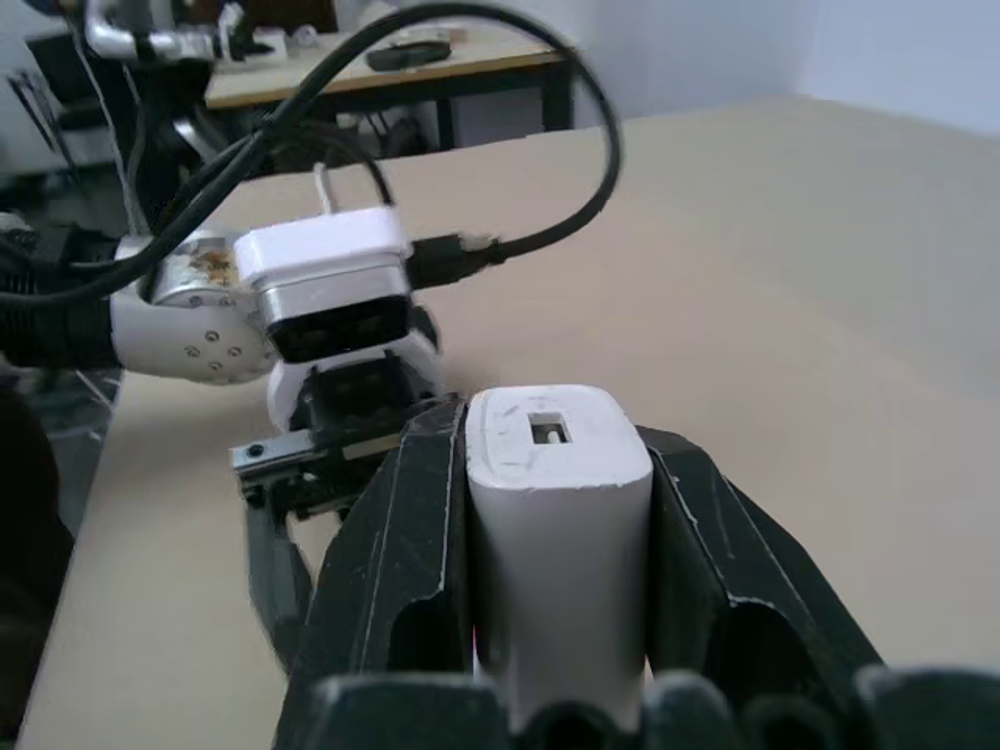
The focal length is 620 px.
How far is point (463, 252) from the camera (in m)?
0.211
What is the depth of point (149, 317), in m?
0.263
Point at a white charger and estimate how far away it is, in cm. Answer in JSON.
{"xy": [557, 460], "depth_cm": 7.4}
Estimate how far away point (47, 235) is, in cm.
25.3
